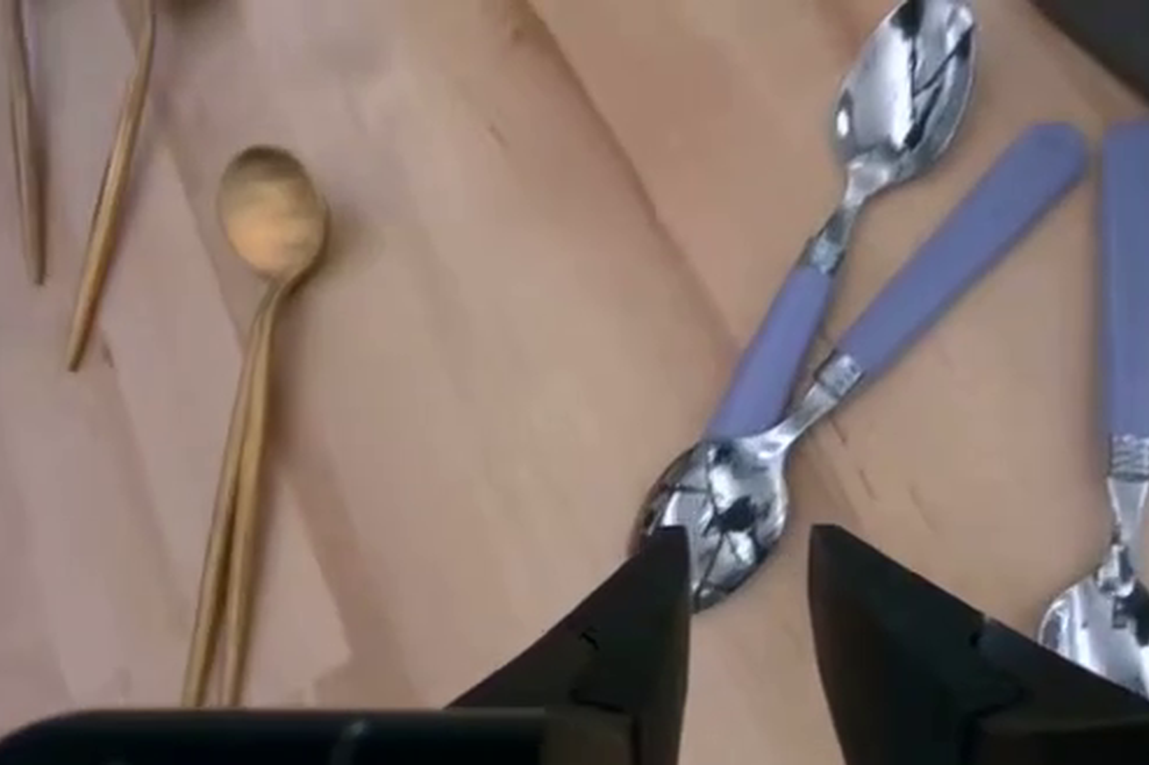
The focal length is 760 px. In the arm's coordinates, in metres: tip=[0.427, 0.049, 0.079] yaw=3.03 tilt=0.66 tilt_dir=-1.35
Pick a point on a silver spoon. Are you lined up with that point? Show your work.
Silver spoon: pixel (717, 496)
Going straight down, the gripper lands at: (812, 581)
Error right in the image: about -0.022 m
Error up in the image: about 0.021 m
Image right, in the arm's axes = (cos(yaw), sin(yaw)) = (cos(3.03), sin(3.03)) = (-0.994, 0.111)
Image up, in the arm's axes = (-sin(yaw), cos(yaw)) = (-0.111, -0.994)
Move = error right * image right + error up * image up = -0.022 * (-0.994, 0.111) + 0.021 * (-0.111, -0.994) = (0.020, -0.023) m
New position = tip + move = (0.427, 0.049) + (0.020, -0.023) = (0.447, 0.026) m
Distance to move = sqrt(0.020^2 + (-0.023)^2) = 0.030 m
Lined up (within 0.02 m)? 0.030 >= 0.02, so no
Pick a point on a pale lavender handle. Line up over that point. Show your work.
Pale lavender handle: pixel (1036, 170)
Going straight down, the gripper lands at: (812, 581)
Error right in the image: about 0.063 m
Error up in the image: about 0.104 m
Image right, in the arm's axes = (cos(yaw), sin(yaw)) = (cos(3.03), sin(3.03)) = (-0.994, 0.111)
Image up, in the arm's axes = (-sin(yaw), cos(yaw)) = (-0.111, -0.994)
Move = error right * image right + error up * image up = 0.063 * (-0.994, 0.111) + 0.104 * (-0.111, -0.994) = (-0.074, -0.096) m
New position = tip + move = (0.427, 0.049) + (-0.074, -0.096) = (0.353, -0.047) m
Distance to move = sqrt((-0.074)^2 + (-0.096)^2) = 0.121 m
Lined up before moving (within 0.02 m)? 0.121 >= 0.02, so no
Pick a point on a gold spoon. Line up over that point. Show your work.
Gold spoon: pixel (270, 208)
Going straight down, the gripper lands at: (812, 581)
Error right in the image: about -0.156 m
Error up in the image: about 0.111 m
Image right, in the arm's axes = (cos(yaw), sin(yaw)) = (cos(3.03), sin(3.03)) = (-0.994, 0.111)
Image up, in the arm's axes = (-sin(yaw), cos(yaw)) = (-0.111, -0.994)
Move = error right * image right + error up * image up = -0.156 * (-0.994, 0.111) + 0.111 * (-0.111, -0.994) = (0.143, -0.128) m
New position = tip + move = (0.427, 0.049) + (0.143, -0.128) = (0.570, -0.079) m
Distance to move = sqrt(0.143^2 + (-0.128)^2) = 0.192 m
Lined up before moving (within 0.02 m)? 0.192 >= 0.02, so no
